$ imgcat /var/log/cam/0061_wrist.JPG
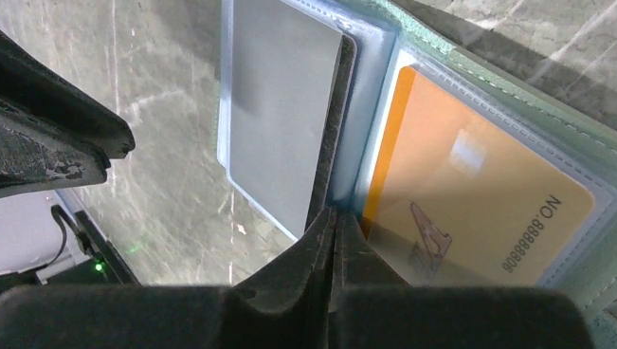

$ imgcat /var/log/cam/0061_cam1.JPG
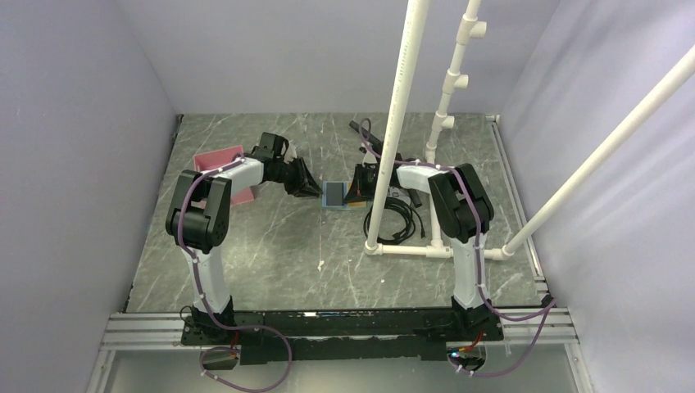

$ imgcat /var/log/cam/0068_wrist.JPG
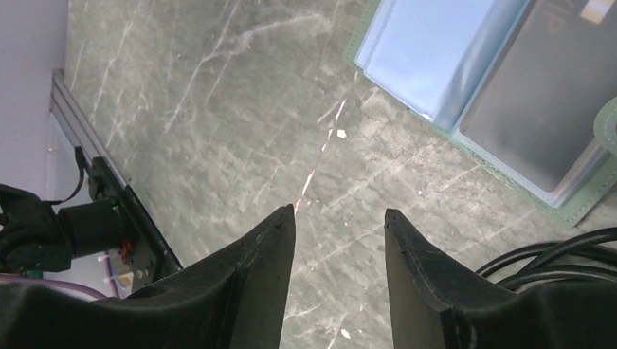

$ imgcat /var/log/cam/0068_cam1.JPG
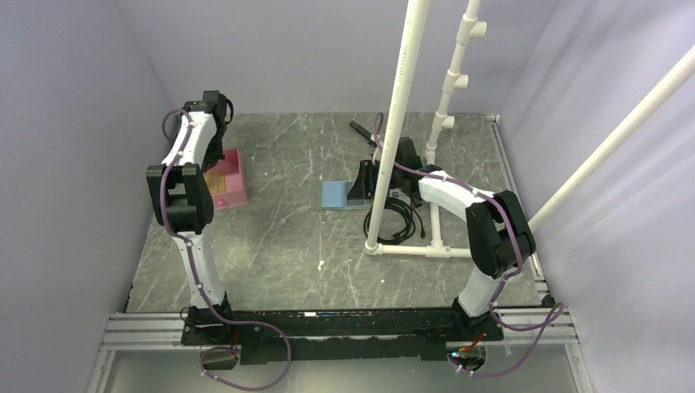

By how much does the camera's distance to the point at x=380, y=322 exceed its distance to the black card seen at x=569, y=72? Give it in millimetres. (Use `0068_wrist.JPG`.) 111
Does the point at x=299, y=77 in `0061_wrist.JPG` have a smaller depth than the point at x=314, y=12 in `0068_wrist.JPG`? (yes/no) Yes.
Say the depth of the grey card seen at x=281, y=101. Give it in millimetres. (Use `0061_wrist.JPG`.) 140
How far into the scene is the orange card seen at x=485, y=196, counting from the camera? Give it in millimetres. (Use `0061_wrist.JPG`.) 95
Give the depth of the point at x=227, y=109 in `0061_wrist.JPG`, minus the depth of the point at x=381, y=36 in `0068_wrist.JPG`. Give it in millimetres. -55
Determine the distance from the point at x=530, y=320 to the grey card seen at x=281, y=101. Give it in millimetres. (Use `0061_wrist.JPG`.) 119
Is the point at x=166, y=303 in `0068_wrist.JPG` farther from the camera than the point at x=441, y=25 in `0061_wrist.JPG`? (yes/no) No.
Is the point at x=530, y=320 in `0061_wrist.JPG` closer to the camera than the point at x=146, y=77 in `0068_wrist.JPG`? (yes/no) Yes.
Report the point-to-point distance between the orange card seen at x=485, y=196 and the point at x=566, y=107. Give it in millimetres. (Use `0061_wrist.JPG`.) 27
